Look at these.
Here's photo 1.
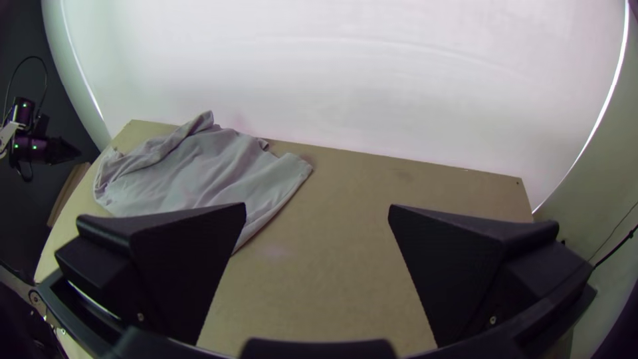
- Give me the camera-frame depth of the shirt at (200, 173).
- 17.1 inches
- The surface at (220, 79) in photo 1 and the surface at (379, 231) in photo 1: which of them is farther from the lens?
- the surface at (220, 79) in photo 1
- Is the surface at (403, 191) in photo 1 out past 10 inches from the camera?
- yes
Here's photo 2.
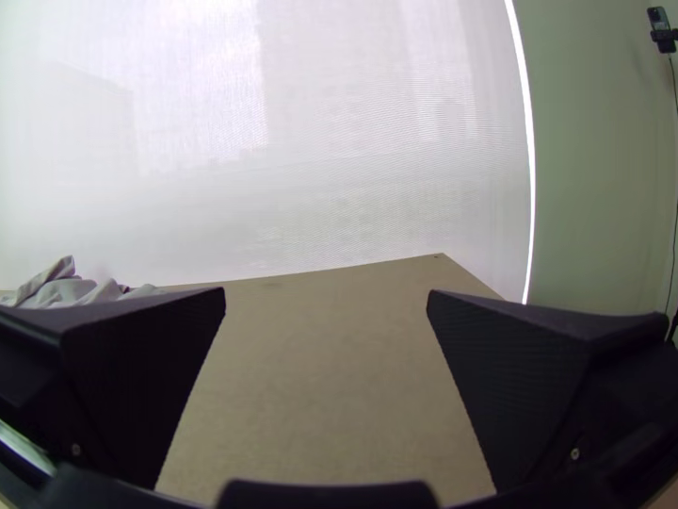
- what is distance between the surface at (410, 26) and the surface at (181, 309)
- 25.3 inches
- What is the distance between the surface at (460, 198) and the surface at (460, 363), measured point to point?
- 23.0 inches
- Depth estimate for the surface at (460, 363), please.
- 3.5 inches
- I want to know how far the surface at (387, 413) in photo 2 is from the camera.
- 9.7 inches
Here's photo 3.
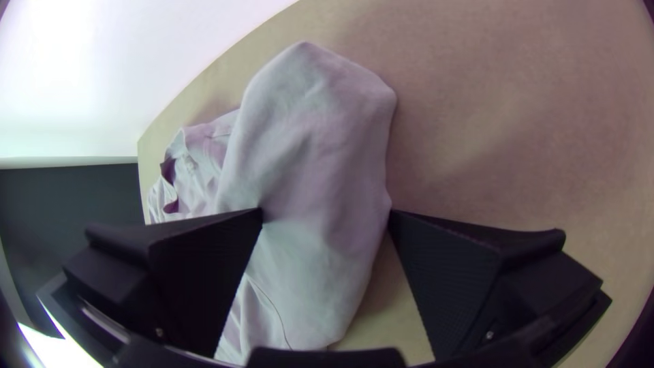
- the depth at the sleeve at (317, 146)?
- 3.8 inches
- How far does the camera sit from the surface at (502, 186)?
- 3.2 inches
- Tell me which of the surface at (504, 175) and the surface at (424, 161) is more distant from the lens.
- the surface at (424, 161)
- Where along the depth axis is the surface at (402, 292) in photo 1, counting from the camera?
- 10.3 inches
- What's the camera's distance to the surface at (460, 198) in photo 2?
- 24.2 inches
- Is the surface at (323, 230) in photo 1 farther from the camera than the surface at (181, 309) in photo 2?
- yes
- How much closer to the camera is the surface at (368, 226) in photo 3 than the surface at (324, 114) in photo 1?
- 13.9 inches
